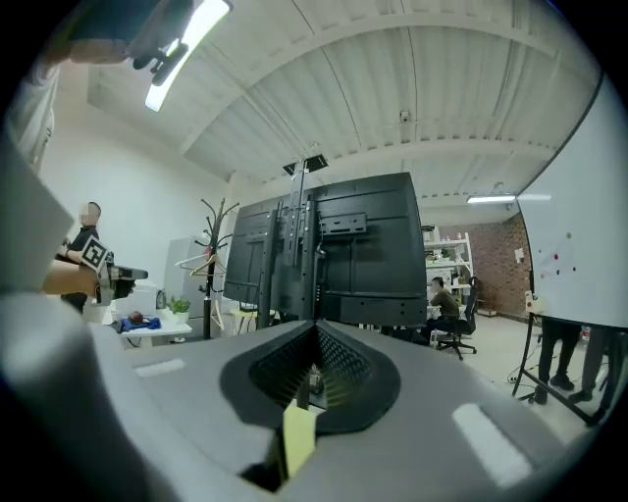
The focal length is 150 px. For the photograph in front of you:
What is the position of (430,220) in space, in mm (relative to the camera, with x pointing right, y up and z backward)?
(2519, 631, -2764)

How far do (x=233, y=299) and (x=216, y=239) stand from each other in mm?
467

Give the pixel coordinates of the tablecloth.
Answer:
(297, 437)

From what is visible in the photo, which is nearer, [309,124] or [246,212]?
[246,212]

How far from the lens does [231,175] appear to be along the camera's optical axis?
7.744 feet

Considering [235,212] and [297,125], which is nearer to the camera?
[297,125]

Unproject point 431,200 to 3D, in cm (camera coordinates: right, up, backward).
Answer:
(242.8, 101.6, -257.9)

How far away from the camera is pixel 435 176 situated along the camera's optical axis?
2017 millimetres

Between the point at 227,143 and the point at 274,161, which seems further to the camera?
the point at 274,161

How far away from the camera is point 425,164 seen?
181.4 cm

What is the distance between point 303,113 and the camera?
132.3 centimetres

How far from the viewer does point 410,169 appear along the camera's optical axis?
78.09 inches

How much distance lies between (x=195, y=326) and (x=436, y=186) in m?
4.193

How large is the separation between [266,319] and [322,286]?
0.284 m

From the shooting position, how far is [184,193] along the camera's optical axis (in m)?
1.653

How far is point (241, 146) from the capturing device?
1.779 metres

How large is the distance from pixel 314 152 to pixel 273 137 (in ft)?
1.993

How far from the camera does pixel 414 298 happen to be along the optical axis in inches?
18.99
